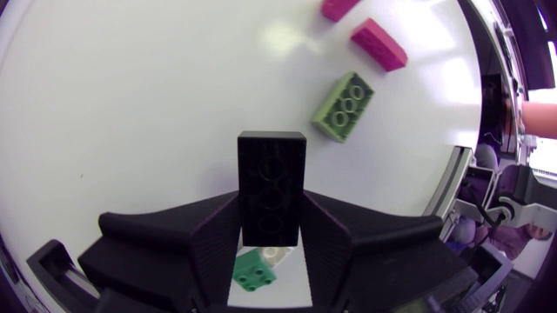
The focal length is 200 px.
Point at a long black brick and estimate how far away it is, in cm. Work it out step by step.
Location: (271, 186)
Edges: (238, 189), (302, 189)
Span in the image = 302 - 238 = 64 px
Real span: about 3.3 cm
Depth = focal length * real span / span in the image = 200 * 3.3 / 64 = 10.3 cm
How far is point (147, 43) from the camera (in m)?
0.150
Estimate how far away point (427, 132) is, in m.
0.214
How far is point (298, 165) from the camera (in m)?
0.099
